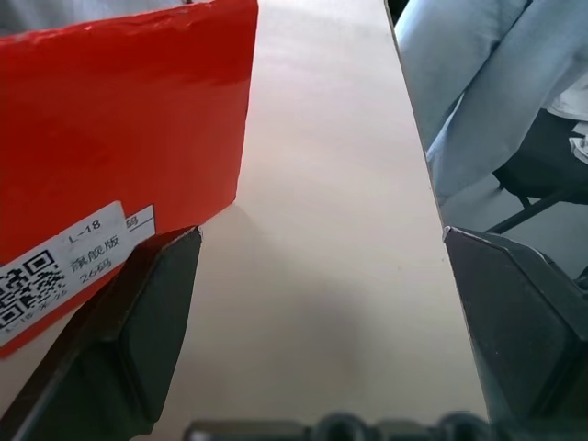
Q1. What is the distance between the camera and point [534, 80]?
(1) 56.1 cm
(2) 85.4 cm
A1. (1) 56.1 cm

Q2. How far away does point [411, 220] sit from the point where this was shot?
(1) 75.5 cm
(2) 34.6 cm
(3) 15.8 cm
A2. (3) 15.8 cm

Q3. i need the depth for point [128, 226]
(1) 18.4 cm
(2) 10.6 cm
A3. (2) 10.6 cm

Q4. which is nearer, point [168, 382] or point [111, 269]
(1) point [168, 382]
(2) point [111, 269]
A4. (1) point [168, 382]

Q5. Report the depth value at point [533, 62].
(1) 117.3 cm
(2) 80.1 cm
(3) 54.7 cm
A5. (3) 54.7 cm

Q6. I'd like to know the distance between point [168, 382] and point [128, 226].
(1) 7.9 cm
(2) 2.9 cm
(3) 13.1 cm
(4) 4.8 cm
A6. (4) 4.8 cm

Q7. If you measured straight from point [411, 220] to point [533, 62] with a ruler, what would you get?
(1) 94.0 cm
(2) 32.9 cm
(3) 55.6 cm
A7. (3) 55.6 cm

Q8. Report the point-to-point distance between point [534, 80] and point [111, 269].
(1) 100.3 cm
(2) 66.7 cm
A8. (2) 66.7 cm

